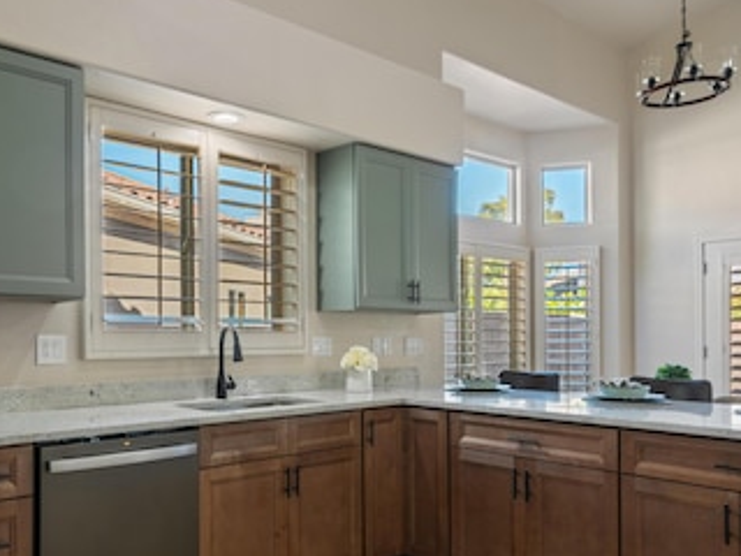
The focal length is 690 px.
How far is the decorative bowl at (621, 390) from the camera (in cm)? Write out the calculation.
Edges: (590, 394), (652, 394)
Physical span ≈ 28.2 cm
Span in the image = 652 - 590 = 62 px
Distance = focal length × physical span / span in the image = 690 × 28.2 / 62 = 313.8 cm
